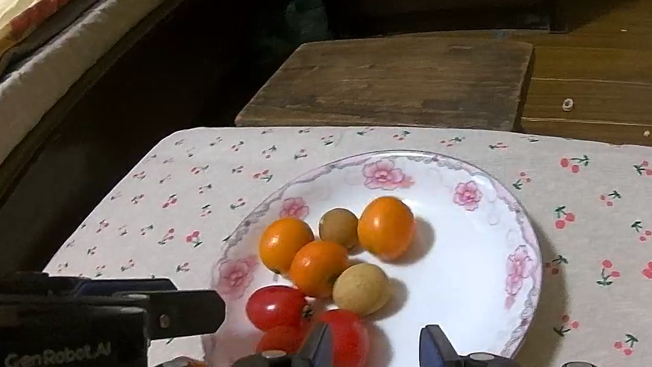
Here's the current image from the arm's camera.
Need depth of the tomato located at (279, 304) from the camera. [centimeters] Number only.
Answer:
23.4
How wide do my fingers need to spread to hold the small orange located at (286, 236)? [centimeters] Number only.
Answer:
3.4
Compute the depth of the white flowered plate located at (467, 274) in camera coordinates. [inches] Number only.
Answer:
9.6
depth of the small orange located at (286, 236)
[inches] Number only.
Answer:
10.2
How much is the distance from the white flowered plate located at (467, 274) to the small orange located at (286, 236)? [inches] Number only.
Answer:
4.2
